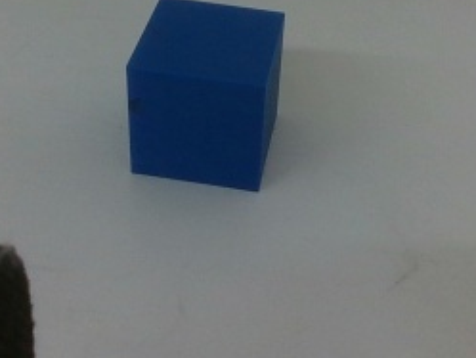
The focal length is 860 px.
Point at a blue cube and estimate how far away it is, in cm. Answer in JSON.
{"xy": [203, 67], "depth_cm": 30.1}
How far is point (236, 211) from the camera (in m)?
0.315
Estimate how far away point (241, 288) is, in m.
0.285
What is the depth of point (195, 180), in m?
0.325
